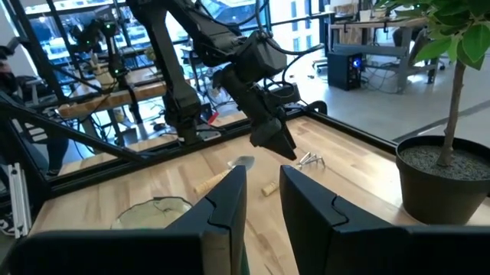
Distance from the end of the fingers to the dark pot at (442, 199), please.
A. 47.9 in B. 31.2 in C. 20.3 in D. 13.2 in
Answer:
D.
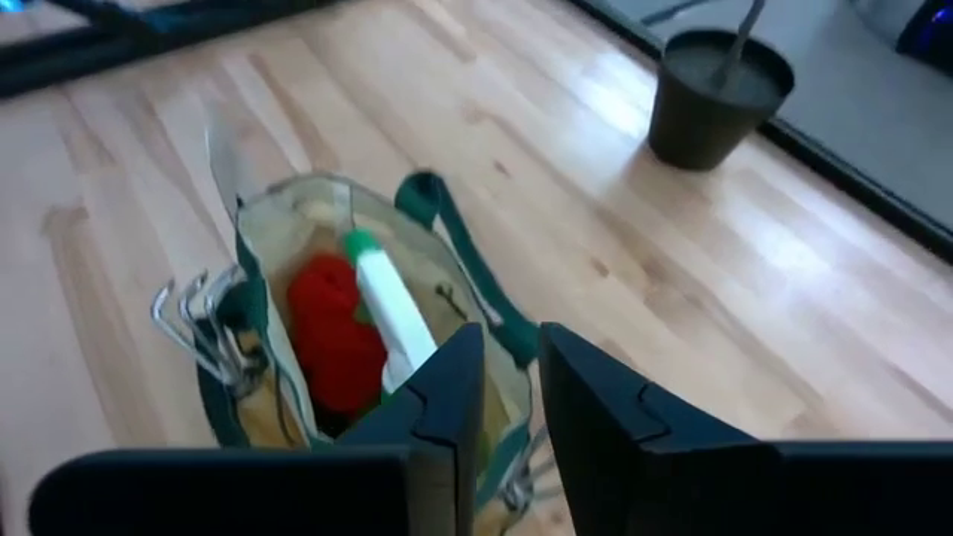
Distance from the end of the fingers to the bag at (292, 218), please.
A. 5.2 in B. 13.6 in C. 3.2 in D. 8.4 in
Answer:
D.
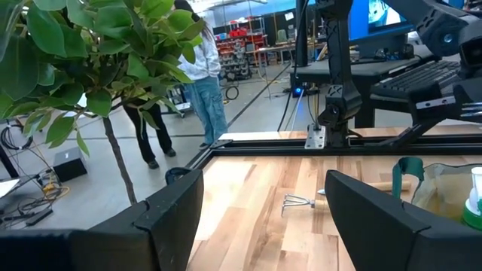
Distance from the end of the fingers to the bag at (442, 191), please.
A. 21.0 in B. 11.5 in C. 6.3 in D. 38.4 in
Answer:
B.
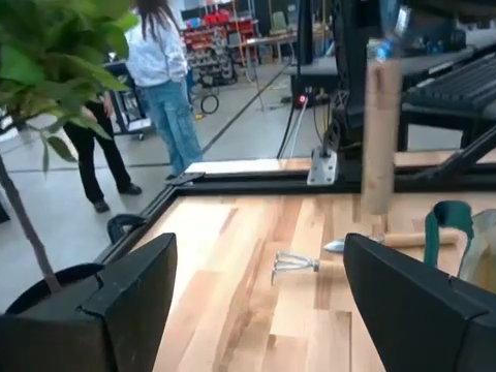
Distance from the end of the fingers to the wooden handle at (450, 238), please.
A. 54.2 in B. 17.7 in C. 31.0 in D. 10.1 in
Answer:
B.
